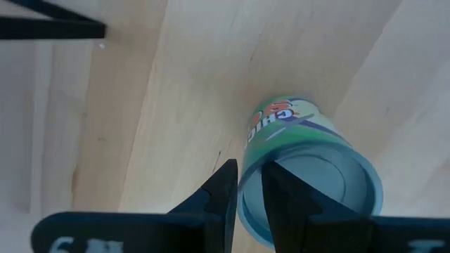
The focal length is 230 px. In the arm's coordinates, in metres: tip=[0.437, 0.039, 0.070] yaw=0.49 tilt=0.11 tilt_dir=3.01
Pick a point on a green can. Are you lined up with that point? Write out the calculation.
Green can: pixel (303, 169)
Spot straight below the gripper: (248, 168)
Offset right in the image ≈ 0.028 m
Offset up in the image ≈ -0.003 m
Image right, in the arm's axes = (cos(yaw), sin(yaw)) = (cos(0.49), sin(0.49)) = (0.882, 0.471)
Image up, in the arm's axes = (-sin(yaw), cos(yaw)) = (-0.471, 0.882)
Move = offset right · image right + offset up · image up = 0.028 · (0.882, 0.471) + (-0.003) · (-0.471, 0.882) = (0.026, 0.011) m
New position = tip + move = (0.437, 0.039) + (0.026, 0.011) = (0.463, 0.050) m
Length of the move = √(0.026² + 0.011²) = 0.028 m
Lined up (within 0.02 m)? 0.028 ≥ 0.02, so no
